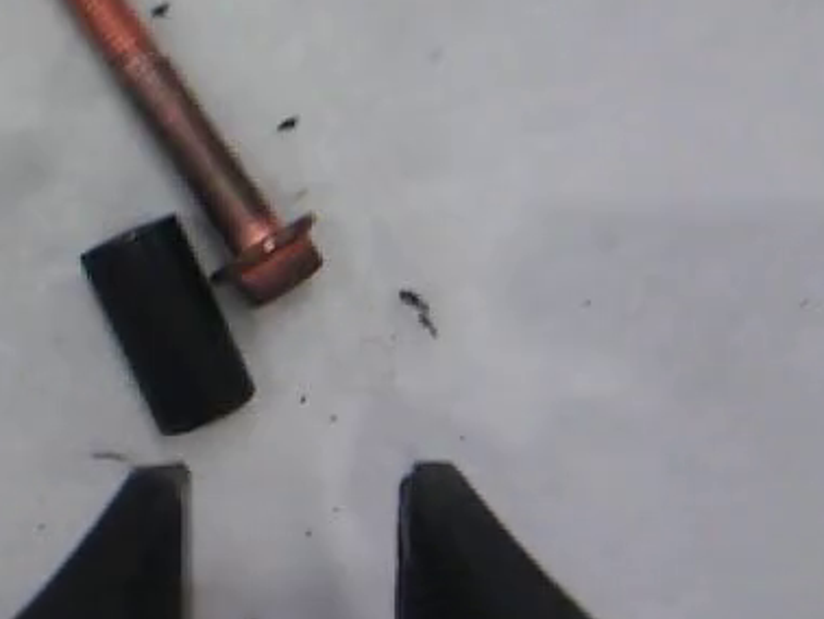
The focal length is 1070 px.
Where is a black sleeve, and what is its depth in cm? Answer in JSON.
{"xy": [168, 323], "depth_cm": 17.8}
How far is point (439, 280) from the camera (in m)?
0.198
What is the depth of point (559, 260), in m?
0.200
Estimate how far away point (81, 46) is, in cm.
19.0
